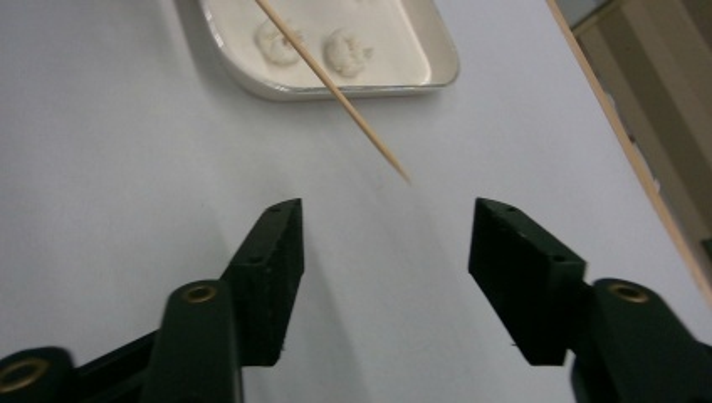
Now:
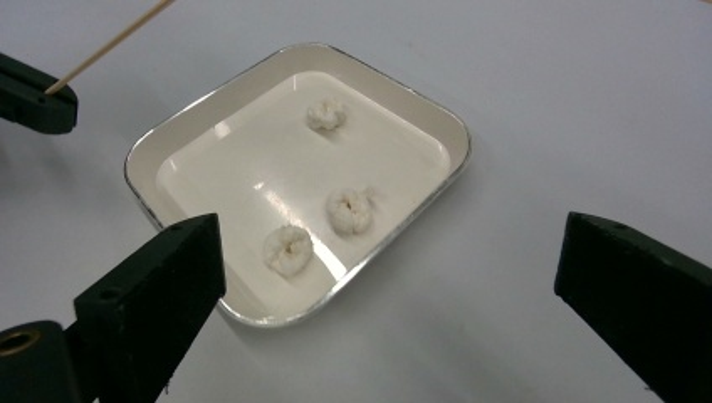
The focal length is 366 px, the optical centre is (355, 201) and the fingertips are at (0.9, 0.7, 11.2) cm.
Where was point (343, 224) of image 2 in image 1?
[339, 56]
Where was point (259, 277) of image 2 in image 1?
[240, 44]
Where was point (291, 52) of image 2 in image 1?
out of view
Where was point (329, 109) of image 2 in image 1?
out of view
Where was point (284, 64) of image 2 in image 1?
out of view
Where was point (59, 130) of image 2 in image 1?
out of view
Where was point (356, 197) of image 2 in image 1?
[358, 47]
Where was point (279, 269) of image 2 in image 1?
[266, 49]
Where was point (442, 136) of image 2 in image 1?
[434, 62]
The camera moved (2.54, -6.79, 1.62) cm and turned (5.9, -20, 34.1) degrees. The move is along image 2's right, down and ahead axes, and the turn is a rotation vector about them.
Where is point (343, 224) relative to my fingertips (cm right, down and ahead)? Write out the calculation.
Same point in image 1: (339, 56)
Lens distortion: small
Without the rotation = (339, 56) rotated by (-5.9, 20, -34.1) degrees = (393, 92)
Parallax in y = 92 - 224 = -132 px
Pixels from centre = 92 - 201 = -109 px
Depth = (focal length × move down - pixels from centre × move ahead) / parallax = (366 × (-6.79) - (-109) × 1.62) / (-132) = (-2485.14 - (-176.58)) / (-132) = -2308.56 / (-132) = 17.5 cm
Right of the camera = (x - centre x) × depth / focal length = (343 - 355) × 17.5 / 366 = -0.6 cm
Down from the camera = (y - centre y) × depth / focal length = (224 - 201) × 17.5 / 366 = 1.1 cm
From the fingertips = (right, down, depth) - fingertips = (-0.6, 1.1, 17.5) - (0.9, 0.7, 11.2) = (-1.5, 0.4, 6.3) cm
Between the fingers? no
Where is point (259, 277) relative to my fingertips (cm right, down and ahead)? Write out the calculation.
Same point in image 1: (240, 44)
Lens distortion: small
Without the rotation = (240, 44) rotated by (-5.9, 20, -34.1) degrees = (316, 141)
Parallax in y = 141 - 277 = -136 px
Pixels from centre = 141 - 201 = -60 px
Depth = (focal length × move down - pixels from centre × move ahead) / parallax = (366 × (-6.79) - (-60) × 1.62) / (-136) = (-2485.14 - (-97.2)) / (-136) = -2387.94 / (-136) = 17.6 cm
Right of the camera = (x - centre x) × depth / focal length = (259 - 355) × 17.6 / 366 = -4.6 cm
Down from the camera = (y - centre y) × depth / focal length = (277 - 201) × 17.6 / 366 = 3.7 cm
From the fingertips = (right, down, depth) - fingertips = (-4.6, 3.7, 17.6) - (0.9, 0.7, 11.2) = (-5.5, 3.0, 6.4) cm
Between the fingers? no
